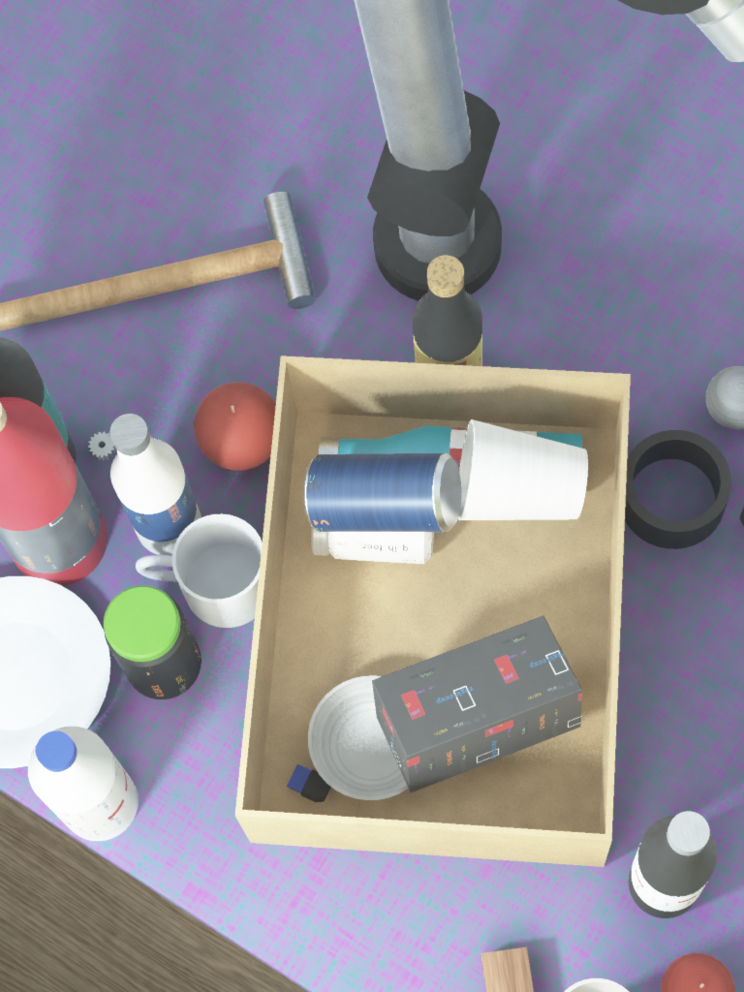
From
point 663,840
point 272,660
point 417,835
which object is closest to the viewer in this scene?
point 663,840

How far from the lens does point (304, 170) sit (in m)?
2.031

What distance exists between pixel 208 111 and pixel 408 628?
55.4 cm

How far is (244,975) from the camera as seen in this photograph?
2.496 m

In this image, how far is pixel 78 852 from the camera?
255.4 cm

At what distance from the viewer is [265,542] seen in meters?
1.781

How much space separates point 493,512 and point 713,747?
27.8cm

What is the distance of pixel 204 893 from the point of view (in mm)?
1806

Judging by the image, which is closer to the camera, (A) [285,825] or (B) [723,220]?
(A) [285,825]

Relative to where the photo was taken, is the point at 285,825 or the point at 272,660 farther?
the point at 272,660

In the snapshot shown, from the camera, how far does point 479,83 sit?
2.053 metres

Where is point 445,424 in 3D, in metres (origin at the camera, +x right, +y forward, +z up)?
(0.066, 1.934, 0.065)

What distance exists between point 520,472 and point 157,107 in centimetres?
56.2

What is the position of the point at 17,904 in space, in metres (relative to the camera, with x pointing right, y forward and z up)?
(-0.421, 2.537, -0.486)

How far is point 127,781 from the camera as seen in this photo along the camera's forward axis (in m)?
1.782

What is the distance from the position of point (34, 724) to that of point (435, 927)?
390 mm

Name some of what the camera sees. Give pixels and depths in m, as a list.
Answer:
- bottle [82,783]: 1.676 m
- mug [213,569]: 1.898 m

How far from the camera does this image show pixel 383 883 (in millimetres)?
1801
